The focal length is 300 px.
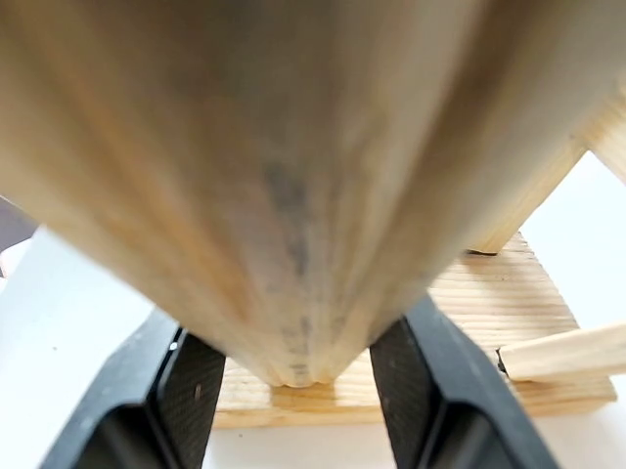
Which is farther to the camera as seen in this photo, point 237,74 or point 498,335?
point 498,335

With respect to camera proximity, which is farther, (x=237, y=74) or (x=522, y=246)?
(x=522, y=246)

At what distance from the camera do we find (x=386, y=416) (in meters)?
0.078

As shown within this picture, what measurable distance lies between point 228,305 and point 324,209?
1.16 inches

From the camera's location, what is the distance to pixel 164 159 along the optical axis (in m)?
0.035

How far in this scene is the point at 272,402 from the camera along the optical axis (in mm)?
126

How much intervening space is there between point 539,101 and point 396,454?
7.7 cm

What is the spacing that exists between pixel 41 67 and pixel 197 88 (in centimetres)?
1.5

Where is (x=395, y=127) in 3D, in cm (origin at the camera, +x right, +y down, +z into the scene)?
(1.0, -1.4, 3.3)

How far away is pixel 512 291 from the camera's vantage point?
19.4cm

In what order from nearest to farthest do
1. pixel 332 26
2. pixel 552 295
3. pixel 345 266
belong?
1. pixel 332 26
2. pixel 345 266
3. pixel 552 295

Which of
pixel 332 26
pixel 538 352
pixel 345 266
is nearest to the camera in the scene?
pixel 332 26

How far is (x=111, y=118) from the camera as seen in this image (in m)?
0.032

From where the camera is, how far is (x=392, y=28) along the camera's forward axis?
0.027m

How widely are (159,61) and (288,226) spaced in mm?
23

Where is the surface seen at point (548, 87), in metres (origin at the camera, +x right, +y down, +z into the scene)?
(0.026, -0.018, 0.032)

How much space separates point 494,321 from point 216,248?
0.187 metres

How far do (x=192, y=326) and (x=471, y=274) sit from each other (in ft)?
0.632

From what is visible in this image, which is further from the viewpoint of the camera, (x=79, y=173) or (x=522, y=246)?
(x=522, y=246)

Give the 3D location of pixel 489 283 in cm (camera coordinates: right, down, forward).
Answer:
(12.0, 2.1, 19.7)

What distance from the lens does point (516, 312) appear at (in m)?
0.183

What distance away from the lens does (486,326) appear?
17.5cm

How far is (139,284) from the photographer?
5.2 centimetres
